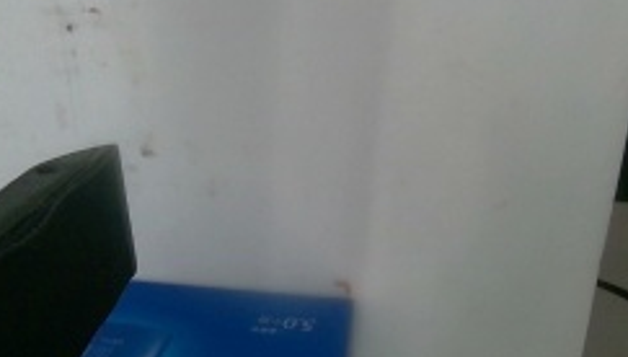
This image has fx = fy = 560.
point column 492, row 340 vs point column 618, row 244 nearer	point column 492, row 340
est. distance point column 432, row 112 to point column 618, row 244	896 mm
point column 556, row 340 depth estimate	331 mm
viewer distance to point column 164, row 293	337 mm
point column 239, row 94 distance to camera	299 mm
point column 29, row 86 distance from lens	312 mm
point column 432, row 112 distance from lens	289 mm
